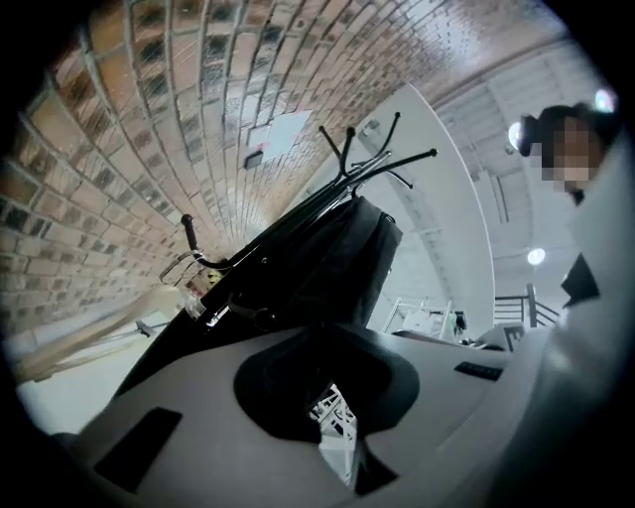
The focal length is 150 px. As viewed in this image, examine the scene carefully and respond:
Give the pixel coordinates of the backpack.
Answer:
(318, 268)

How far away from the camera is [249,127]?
39.1cm

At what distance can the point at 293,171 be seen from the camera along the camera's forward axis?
1119 millimetres

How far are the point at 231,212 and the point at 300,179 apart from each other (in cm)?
86.2

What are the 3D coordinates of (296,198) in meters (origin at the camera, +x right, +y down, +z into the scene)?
(-0.364, -0.871, 2.402)

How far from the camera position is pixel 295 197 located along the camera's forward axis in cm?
229.7

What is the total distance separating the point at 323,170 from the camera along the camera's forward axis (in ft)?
6.025

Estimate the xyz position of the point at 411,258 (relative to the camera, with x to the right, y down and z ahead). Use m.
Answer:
(1.501, 0.121, 2.178)

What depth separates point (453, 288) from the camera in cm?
190.7

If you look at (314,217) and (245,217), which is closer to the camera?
(314,217)

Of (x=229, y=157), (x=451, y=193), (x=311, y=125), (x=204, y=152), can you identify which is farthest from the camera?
(x=451, y=193)

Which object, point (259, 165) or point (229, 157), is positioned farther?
point (259, 165)

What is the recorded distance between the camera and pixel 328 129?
2.656 feet

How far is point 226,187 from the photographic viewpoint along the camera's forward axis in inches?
24.62

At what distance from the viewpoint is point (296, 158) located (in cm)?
91.7

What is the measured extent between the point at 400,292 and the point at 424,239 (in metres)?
1.552

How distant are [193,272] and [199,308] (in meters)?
1.730

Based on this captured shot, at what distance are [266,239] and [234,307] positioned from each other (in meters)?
0.112
